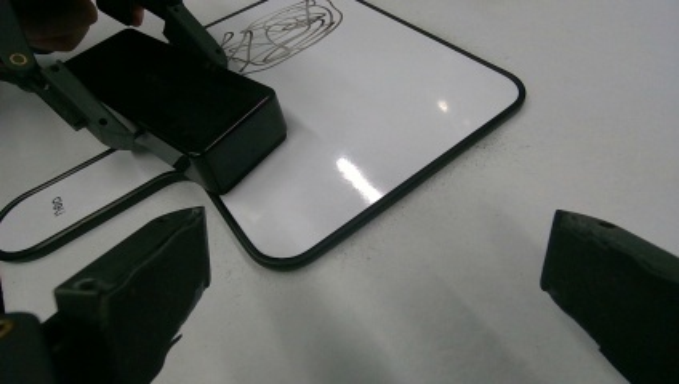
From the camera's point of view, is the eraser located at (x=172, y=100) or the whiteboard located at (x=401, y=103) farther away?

The whiteboard, I'd say.

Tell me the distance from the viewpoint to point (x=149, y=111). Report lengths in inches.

6.1 in from the camera.

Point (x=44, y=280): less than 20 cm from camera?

yes

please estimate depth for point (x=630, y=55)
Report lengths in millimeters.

Somewhere near 190 mm.

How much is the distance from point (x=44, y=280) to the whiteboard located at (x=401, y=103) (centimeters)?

About 18.3 cm.

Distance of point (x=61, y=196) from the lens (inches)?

I'd estimate 6.7 in.

